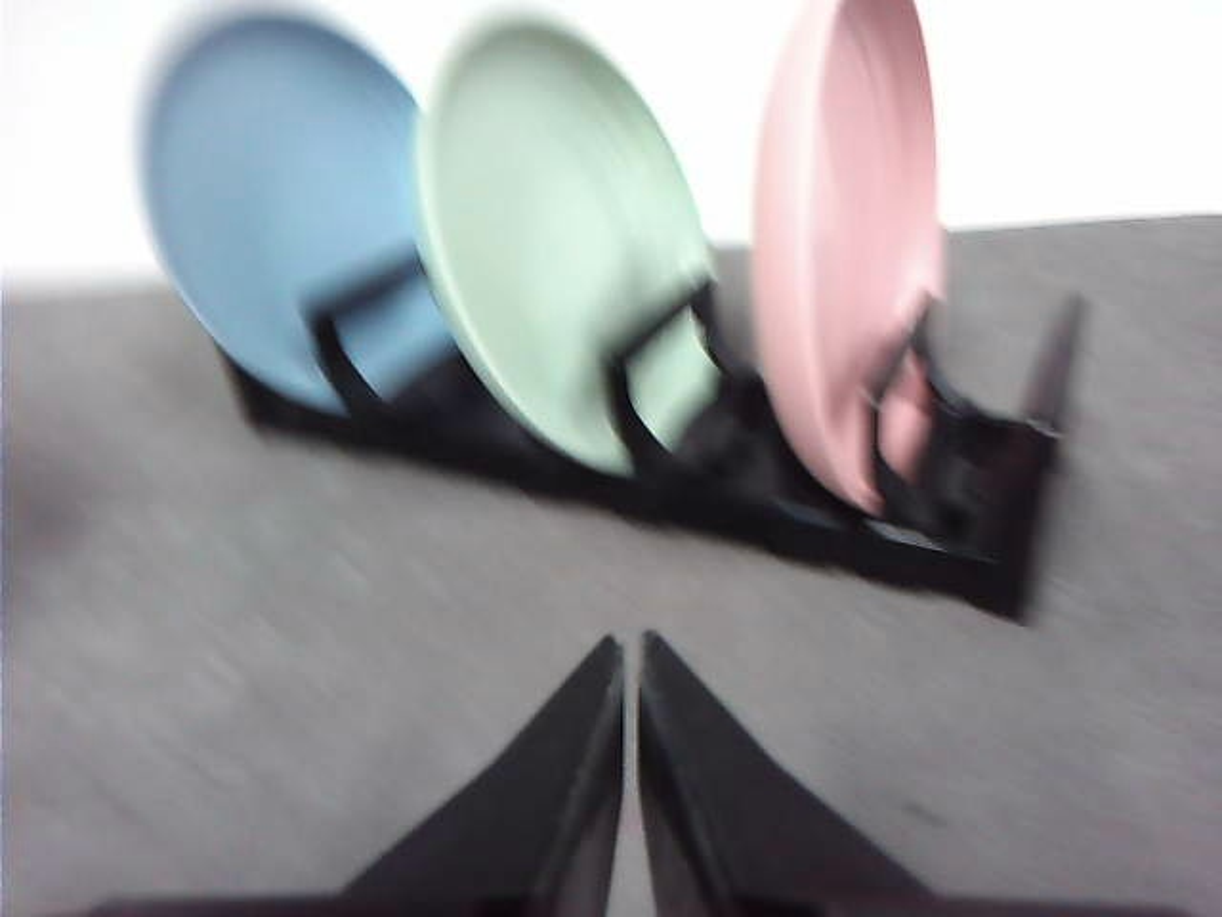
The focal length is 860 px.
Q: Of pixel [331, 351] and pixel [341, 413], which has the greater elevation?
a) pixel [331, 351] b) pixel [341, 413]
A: a
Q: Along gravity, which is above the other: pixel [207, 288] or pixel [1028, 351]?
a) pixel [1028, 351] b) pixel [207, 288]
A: b
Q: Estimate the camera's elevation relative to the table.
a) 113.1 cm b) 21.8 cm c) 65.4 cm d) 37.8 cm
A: b
